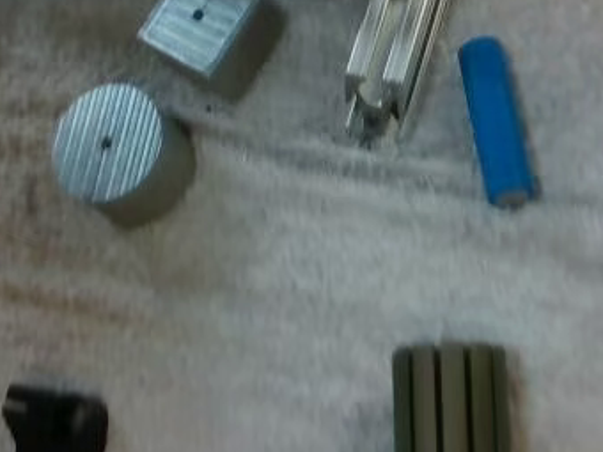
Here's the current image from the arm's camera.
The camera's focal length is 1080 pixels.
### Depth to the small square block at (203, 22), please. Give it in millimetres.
442

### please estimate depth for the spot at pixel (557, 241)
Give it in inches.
15.5

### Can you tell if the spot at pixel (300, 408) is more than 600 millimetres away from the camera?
Nope.

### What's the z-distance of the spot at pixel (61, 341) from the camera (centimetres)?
45.3

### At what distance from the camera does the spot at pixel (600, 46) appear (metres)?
0.412

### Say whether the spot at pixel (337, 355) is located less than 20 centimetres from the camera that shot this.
Nope.

